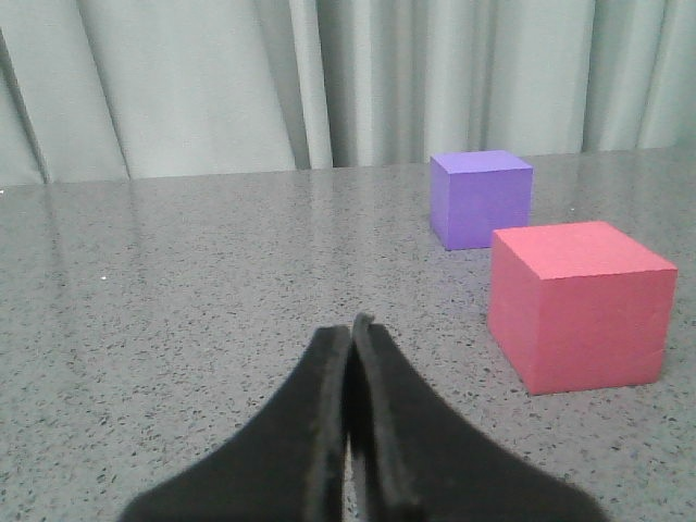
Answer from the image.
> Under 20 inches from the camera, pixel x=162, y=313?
yes
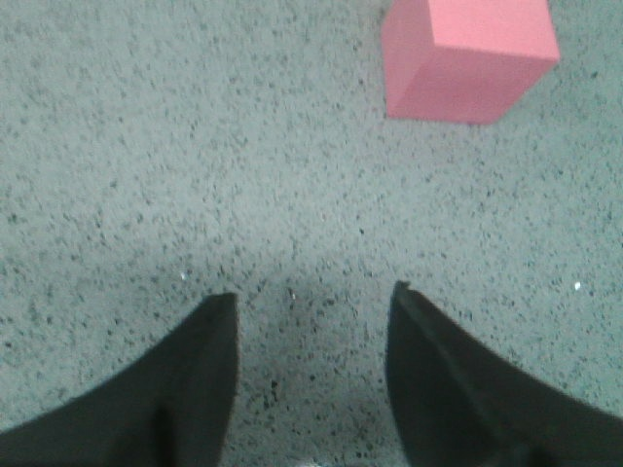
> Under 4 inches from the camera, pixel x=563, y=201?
no
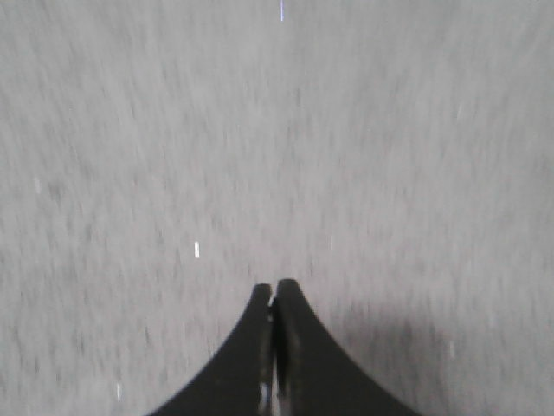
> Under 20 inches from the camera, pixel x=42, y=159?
yes
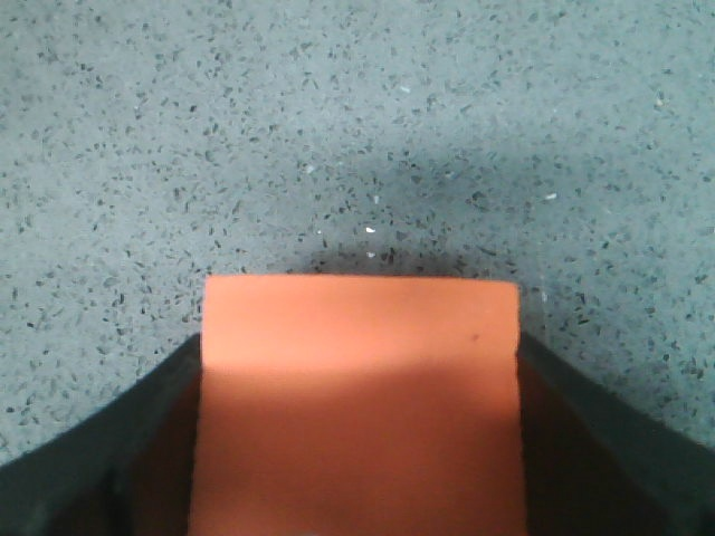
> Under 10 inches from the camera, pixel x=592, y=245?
yes
